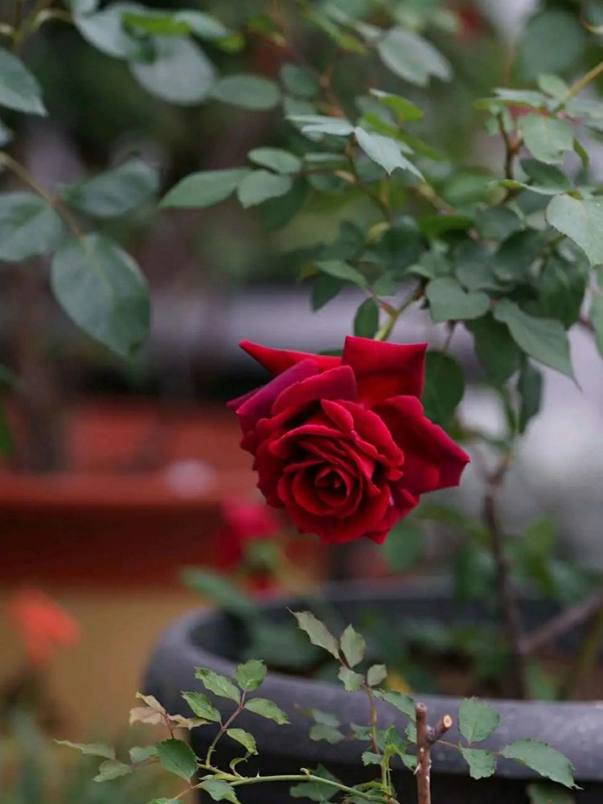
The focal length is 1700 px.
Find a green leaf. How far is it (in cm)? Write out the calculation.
Position in the image: (102, 292)
Edges: (70, 240), (137, 346)
Size in pixels = sqrt((137 - 70)**2 + (346 - 240)**2) = 125 px
Real size ~ 5.5 cm
Distance from the camera = focal length * real size / size in pixels = 1700 * 5.5 / 125 = 74.8 cm
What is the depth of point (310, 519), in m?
0.645
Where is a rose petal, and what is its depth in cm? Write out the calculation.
Position in the image: (285, 358)
Edges: (241, 348), (340, 364)
Size in pixels = sqrt((340 - 241)**2 + (364 - 348)**2) = 100 px
Real size ~ 3.8 cm
Distance from the camera = focal length * real size / size in pixels = 1700 * 3.8 / 100 = 64.6 cm
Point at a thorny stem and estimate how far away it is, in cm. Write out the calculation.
Position in the image: (505, 581)
Edges: (502, 458), (519, 697)
Size in pixels = sqrt((519 - 502)**2 + (697 - 458)**2) = 240 px
Real size ~ 12.1 cm
Distance from the camera = focal length * real size / size in pixels = 1700 * 12.1 / 240 = 85.7 cm
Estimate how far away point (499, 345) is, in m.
0.701
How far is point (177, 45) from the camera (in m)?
0.819
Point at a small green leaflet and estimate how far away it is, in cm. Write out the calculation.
Position in the image: (204, 188)
Edges: (160, 204), (250, 171)
Size in pixels = sqrt((250 - 160)**2 + (204 - 171)**2) = 96 px
Real size ~ 4.1 cm
Distance from the camera = focal length * real size / size in pixels = 1700 * 4.1 / 96 = 72.6 cm
